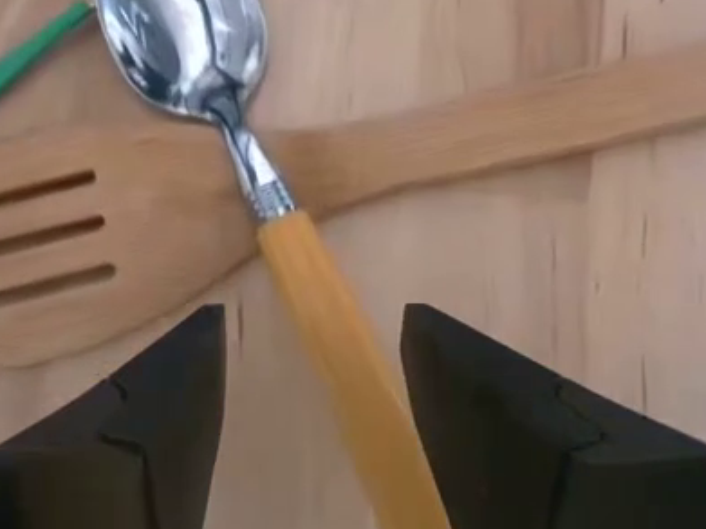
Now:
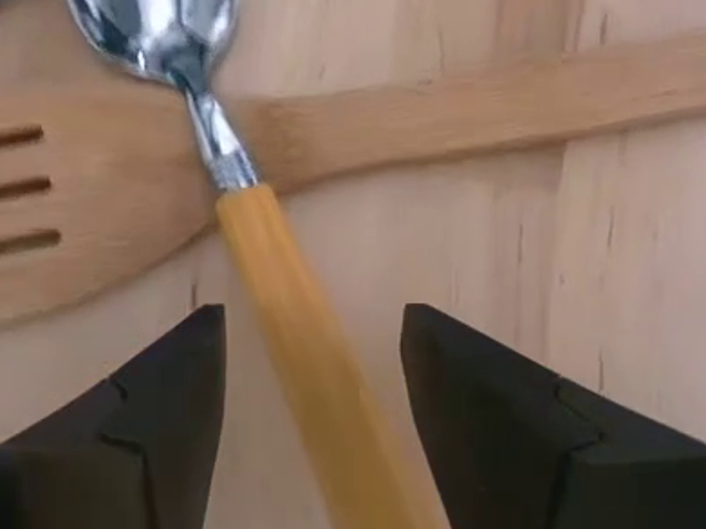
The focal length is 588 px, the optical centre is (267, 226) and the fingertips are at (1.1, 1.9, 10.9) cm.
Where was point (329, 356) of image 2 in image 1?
[370, 371]
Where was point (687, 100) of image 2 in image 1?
out of view
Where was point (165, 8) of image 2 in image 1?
[201, 54]
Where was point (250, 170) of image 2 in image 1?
[286, 198]
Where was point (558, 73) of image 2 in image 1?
[580, 85]
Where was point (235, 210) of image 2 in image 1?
[275, 236]
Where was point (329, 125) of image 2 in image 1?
[359, 151]
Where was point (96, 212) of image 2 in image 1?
[146, 245]
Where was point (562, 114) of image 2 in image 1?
[585, 126]
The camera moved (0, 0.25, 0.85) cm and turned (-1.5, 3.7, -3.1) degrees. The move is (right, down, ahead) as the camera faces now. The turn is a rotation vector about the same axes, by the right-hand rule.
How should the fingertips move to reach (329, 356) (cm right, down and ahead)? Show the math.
Same point in image 1: (370, 371)
Lens distortion: small
With the camera's turn undone = (370, 371) rotated by (1.5, -3.7, 3.1) degrees = (323, 358)
Parallax in x = 323 − 329 = -6 px, too small to triangulate
Depth by eye ≈ 11.2 cm
Right of the camera = (x − centre x) × depth ÷ focal length = (329 − 267) × 11.2 ÷ 588 = 1.2 cm
Down from the camera = (y − centre y) × depth ÷ focal length = (356 − 226) × 11.2 ÷ 588 = 2.5 cm
From the fingertips = (right, down, depth) − fingertips = (1.2, 2.5, 11.2) − (1.1, 1.9, 10.9) = (0.1, 0.6, 0.3) cm
Would closing now pinch that exact spot? yes
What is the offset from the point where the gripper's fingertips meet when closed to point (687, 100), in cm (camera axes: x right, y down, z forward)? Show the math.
Same point in image 1: out of view, so can't triangulate
Depth by eye ≈ 14.6 cm
Right of the camera ≈ 10.6 cm
Down from the camera ≈ -3.2 cm
From the fingertips = (right, down, depth) − fingertips = (10.6, -3.2, 14.6) − (1.1, 1.9, 10.9) = (9.5, -5.1, 3.7) cm
Would closing now pinch that exact spot? no
